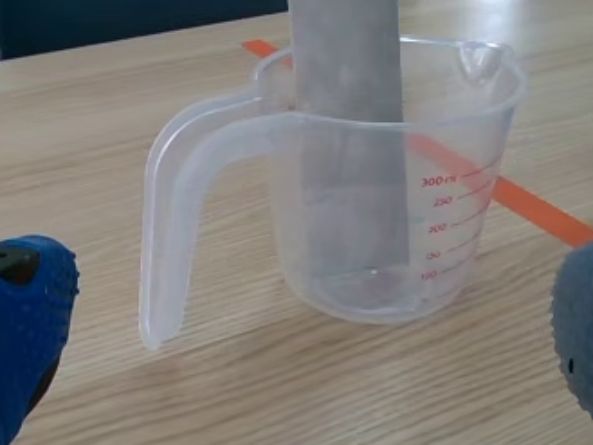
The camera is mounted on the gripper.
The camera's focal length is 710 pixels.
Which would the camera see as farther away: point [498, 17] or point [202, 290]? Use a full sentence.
As for point [498, 17] and point [202, 290], the farther away is point [498, 17].
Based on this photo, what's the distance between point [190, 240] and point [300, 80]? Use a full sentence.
As the crow flies, point [190, 240] to point [300, 80] is 3.3 inches.
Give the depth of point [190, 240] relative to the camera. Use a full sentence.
Point [190, 240] is at a depth of 9.0 inches.
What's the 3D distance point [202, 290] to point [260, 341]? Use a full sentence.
Between point [202, 290] and point [260, 341], the distance is 1.6 inches.
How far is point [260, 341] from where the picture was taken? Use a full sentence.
Along the camera's viewing axis, point [260, 341] is 10.2 inches out.
